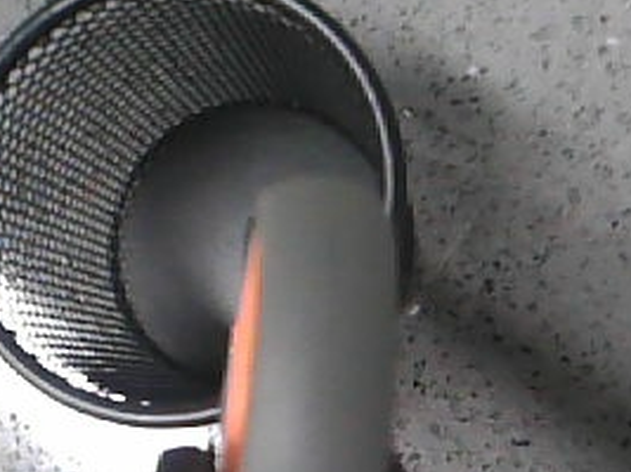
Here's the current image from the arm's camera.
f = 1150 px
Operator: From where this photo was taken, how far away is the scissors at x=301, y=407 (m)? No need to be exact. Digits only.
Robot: 0.08
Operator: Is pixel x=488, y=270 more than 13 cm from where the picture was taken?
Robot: Yes.
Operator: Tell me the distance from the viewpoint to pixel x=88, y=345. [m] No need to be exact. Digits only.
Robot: 0.25
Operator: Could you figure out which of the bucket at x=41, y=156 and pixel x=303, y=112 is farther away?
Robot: pixel x=303, y=112
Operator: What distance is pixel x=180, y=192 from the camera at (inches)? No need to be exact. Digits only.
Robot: 12
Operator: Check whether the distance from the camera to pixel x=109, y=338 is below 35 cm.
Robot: Yes.
